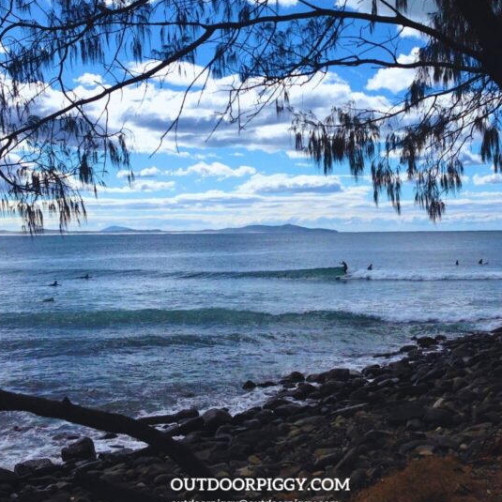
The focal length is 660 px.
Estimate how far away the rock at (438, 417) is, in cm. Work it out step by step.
Opposite edges: (423, 418), (457, 417)
Real span ≈ 36.2 cm
Span in pixels = √((457 − 423)² + (418 − 417)²) = 34 px
Depth = focal length × real span ÷ span in pixels = 660 × 36.2 ÷ 34 = 702.7 cm
